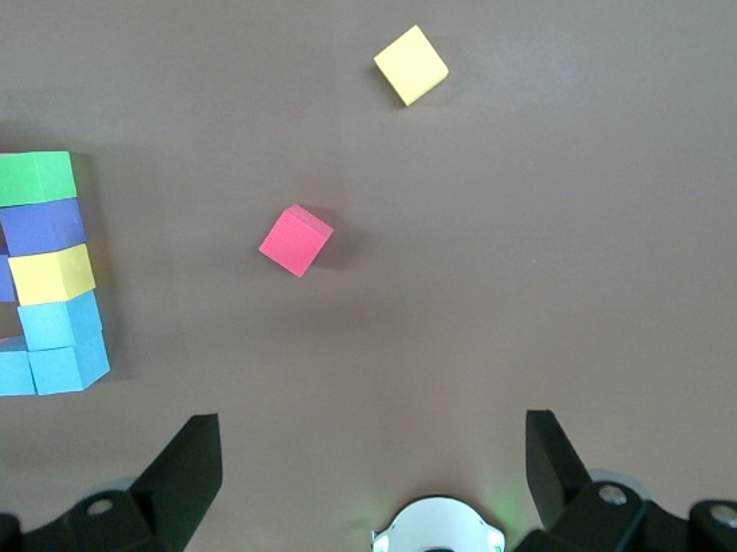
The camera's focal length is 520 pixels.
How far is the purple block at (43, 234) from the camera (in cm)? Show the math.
Physical span ≈ 6.0 cm
Opposite edges: (39, 204), (46, 253)
Span in pixels = √((46 - 39)² + (253 - 204)²) = 49 px
Distance = focal length · physical span / span in pixels = 520 · 6.0 / 49 = 63.7 cm
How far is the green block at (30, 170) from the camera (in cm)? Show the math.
Physical span ≈ 5.9 cm
Opposite edges: (29, 153), (34, 203)
Span in pixels = √((34 - 29)² + (203 - 153)²) = 50 px
Distance = focal length · physical span / span in pixels = 520 · 5.9 / 50 = 61.4 cm
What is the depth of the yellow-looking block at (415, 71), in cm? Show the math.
Physical span ≈ 6.6 cm
Opposite edges: (394, 41), (429, 90)
Span in pixels = √((429 - 394)² + (90 - 41)²) = 60 px
Distance = focal length · physical span / span in pixels = 520 · 6.6 / 60 = 57.2 cm
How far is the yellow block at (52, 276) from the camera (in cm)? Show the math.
Physical span ≈ 6.0 cm
Opposite edges: (48, 253), (57, 300)
Span in pixels = √((57 - 48)² + (300 - 253)²) = 48 px
Distance = focal length · physical span / span in pixels = 520 · 6.0 / 48 = 65.0 cm
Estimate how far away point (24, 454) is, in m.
0.737
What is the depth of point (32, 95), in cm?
65.1
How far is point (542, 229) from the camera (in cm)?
67.0
